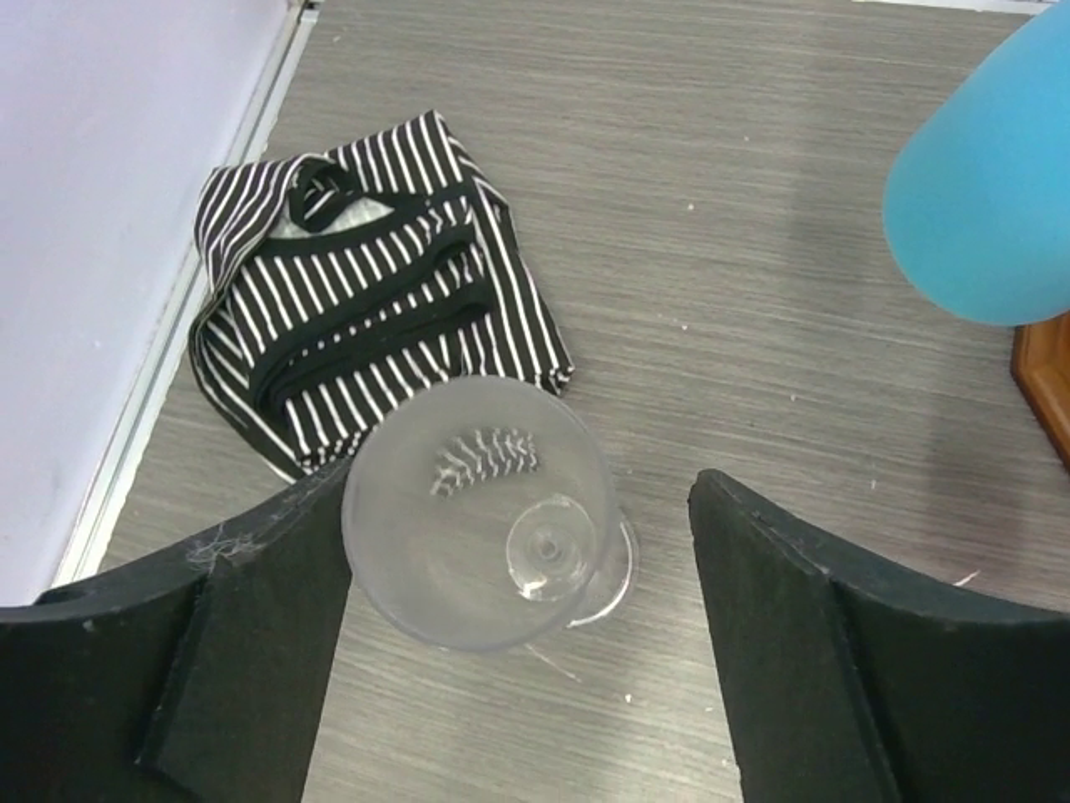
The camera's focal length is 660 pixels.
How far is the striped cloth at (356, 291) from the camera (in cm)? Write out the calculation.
Physical size ≈ 18.8 cm
Edge pixels: (189, 346), (515, 240)
Apparent size = sqrt((515 - 189)^2 + (346 - 240)^2) = 343 px
Depth = focal length * physical size / apparent size = 660 * 18.8 / 343 = 36.2 cm
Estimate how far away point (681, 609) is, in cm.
31.1
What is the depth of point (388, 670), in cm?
32.1
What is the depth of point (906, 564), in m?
0.303
